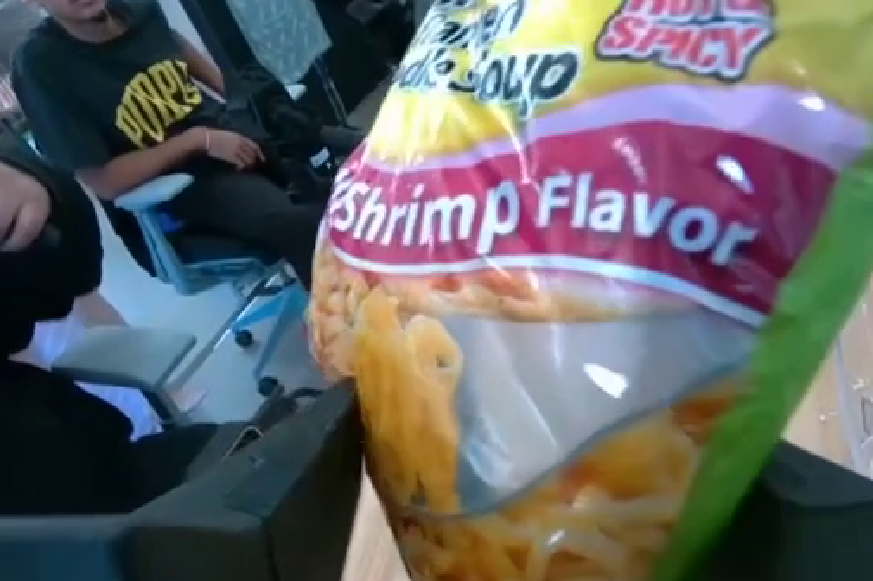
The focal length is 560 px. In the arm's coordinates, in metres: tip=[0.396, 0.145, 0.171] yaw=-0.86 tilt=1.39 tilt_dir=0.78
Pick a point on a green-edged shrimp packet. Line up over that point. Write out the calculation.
Green-edged shrimp packet: at (566, 225)
Spot straight below the gripper: (479, 408)
Gap right in the image ≈ 0.023 m
Gap up in the image ≈ -0.015 m (measured in the arm's xy plane; from this camera angle, the point appears above the landing spot)
Image right, in the arm's axes = (cos(yaw), sin(yaw)) = (cos(-0.86), sin(-0.86)) = (0.652, -0.758)
Image up, in the arm's axes = (-sin(yaw), cos(yaw)) = (0.758, 0.652)
Move = gap right × image right + gap up × image up = 0.023 × (0.652, -0.758) + (-0.015) × (0.758, 0.652) = (0.004, -0.027) m
Goal = tip + move = (0.396, 0.145) + (0.004, -0.027) = (0.400, 0.118) m
Length of the move = √(0.004² + (-0.027)²) = 0.027 m
Lined up to begin with (within 0.02 m)? 0.027 ≥ 0.02, so no
